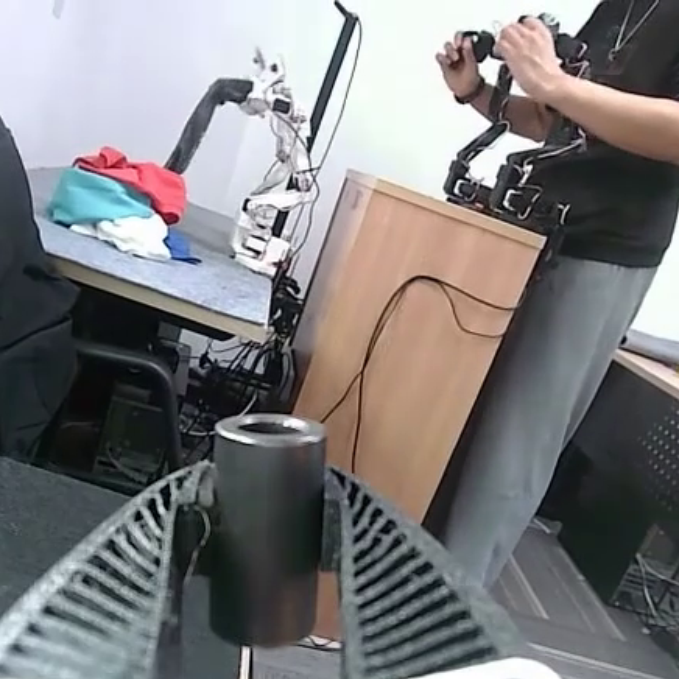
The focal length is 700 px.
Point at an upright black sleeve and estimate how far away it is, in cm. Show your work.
Pixel: (267, 539)
Edges: (208, 525), (323, 535)
Span in pixels = √((323 - 208)² + (535 - 525)²) = 115 px
Real span ≈ 2.1 cm
Depth = focal length × real span / span in pixels = 700 × 2.1 / 115 = 12.8 cm
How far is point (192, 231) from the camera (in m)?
1.18
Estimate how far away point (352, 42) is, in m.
1.13
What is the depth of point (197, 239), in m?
1.14
